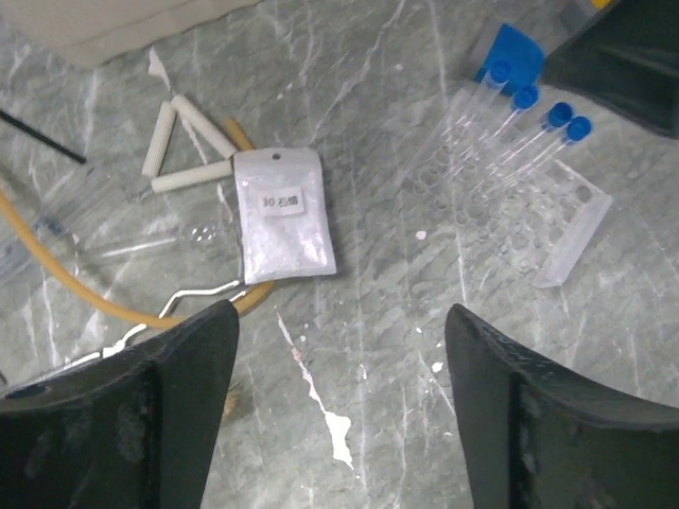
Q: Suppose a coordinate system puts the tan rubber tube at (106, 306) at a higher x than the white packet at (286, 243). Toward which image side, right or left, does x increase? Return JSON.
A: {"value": "left"}
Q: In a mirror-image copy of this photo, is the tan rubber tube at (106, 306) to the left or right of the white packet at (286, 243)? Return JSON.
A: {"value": "right"}
